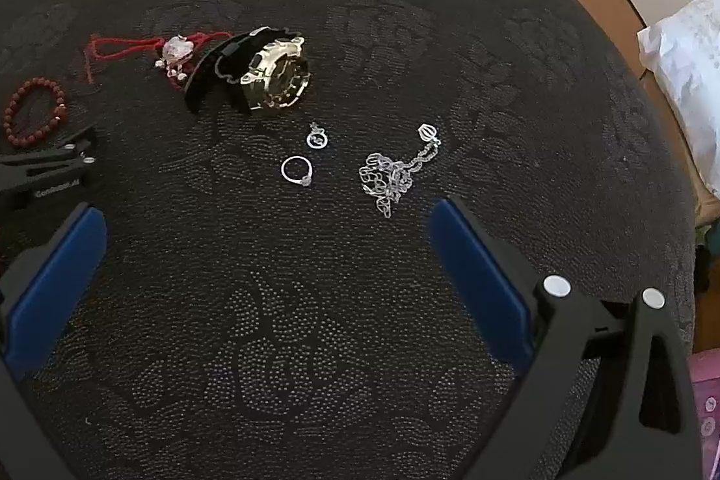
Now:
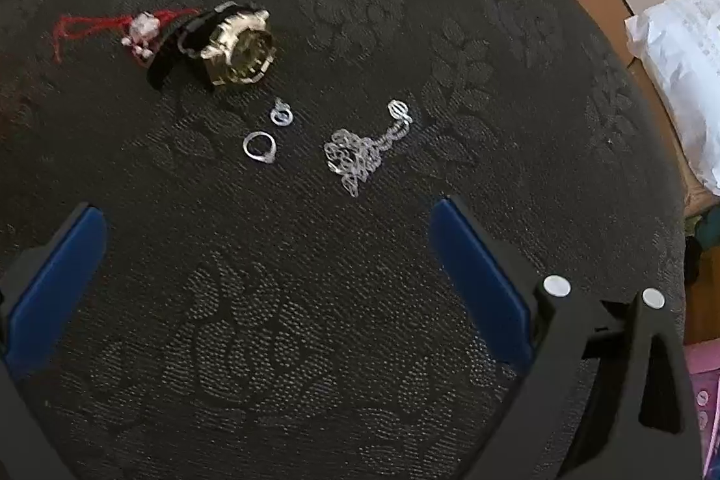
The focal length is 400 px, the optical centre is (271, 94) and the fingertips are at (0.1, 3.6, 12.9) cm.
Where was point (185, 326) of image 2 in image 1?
[226, 344]
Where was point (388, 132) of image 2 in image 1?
[419, 154]
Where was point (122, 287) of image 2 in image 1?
[164, 308]
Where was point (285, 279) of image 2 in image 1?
[323, 297]
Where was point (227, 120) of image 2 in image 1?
[264, 143]
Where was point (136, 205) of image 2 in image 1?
[176, 227]
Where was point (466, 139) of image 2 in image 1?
[492, 160]
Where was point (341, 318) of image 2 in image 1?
[376, 333]
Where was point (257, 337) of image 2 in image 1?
[296, 353]
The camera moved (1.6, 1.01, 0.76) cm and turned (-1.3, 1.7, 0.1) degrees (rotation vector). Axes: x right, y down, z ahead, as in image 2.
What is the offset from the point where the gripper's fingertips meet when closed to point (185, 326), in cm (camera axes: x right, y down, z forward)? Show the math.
In image 1: (226, 344)
Lens distortion: too large to triangulate
Depth by eye ~ 18.4 cm
Right of the camera ~ -4.6 cm
Down from the camera ~ 12.4 cm
From the fingertips = (right, down, depth) - fingertips = (-4.6, 12.4, 18.4) - (0.1, 3.6, 12.9) = (-4.7, 8.8, 5.5) cm
Between the fingers? no
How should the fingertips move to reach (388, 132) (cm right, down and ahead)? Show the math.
In image 1: (419, 154)
Lens distortion: too large to triangulate
Depth by eye ~ 24.7 cm
Right of the camera ~ 7.5 cm
Down from the camera ~ 2.4 cm
From the fingertips = (right, down, depth) - fingertips = (7.5, 2.4, 24.7) - (0.1, 3.6, 12.9) = (7.4, -1.2, 11.8) cm
Between the fingers? no
